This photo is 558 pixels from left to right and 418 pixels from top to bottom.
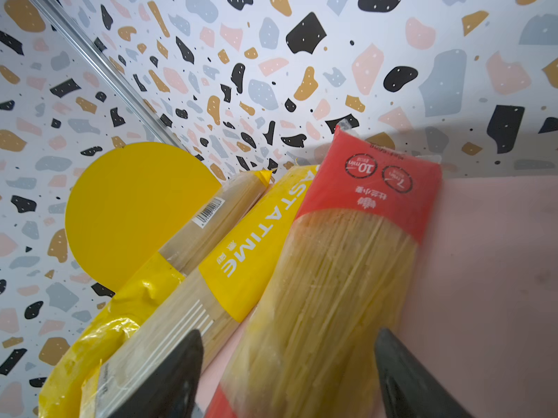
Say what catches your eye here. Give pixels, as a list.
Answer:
- red-and-clear bag (340,275)

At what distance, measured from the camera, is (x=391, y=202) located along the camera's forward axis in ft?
0.471

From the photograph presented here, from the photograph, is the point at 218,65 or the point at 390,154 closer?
the point at 390,154

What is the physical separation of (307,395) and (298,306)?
37 millimetres

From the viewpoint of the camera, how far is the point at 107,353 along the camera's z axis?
0.709 feet

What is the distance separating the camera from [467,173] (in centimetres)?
30.6

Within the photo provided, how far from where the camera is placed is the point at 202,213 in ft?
0.896

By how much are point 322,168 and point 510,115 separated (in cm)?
23.1

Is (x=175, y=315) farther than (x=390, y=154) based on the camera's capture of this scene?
Yes

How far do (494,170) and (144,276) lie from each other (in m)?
0.427

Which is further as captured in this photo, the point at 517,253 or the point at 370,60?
the point at 370,60

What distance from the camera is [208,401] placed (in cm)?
15.4

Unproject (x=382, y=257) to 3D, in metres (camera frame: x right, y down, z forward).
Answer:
(0.059, 0.026, 0.131)

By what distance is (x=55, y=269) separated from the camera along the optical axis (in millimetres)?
585

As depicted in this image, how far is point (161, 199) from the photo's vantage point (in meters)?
0.337

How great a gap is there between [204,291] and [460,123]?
32.5cm

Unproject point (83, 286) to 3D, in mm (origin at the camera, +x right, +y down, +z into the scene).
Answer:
(-495, 185, 621)

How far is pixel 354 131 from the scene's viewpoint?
35.7 centimetres
